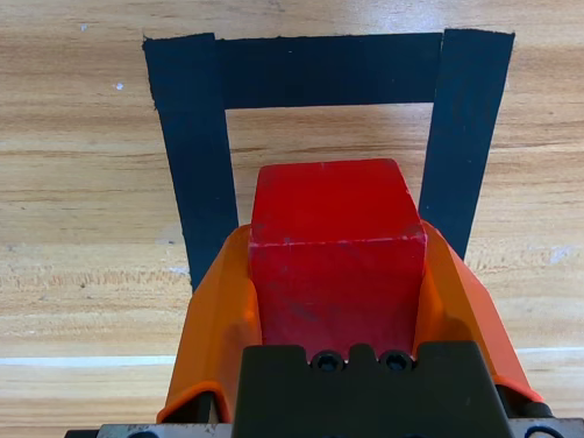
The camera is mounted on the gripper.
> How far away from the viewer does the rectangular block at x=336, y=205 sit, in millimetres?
About 116 millimetres.
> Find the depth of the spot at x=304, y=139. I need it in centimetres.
About 14.2 centimetres.
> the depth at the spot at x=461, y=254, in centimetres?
About 16.6 centimetres.
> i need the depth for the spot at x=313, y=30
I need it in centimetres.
About 12.4 centimetres.
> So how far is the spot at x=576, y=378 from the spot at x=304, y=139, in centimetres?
About 17.2 centimetres.
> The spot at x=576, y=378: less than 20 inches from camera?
Yes.
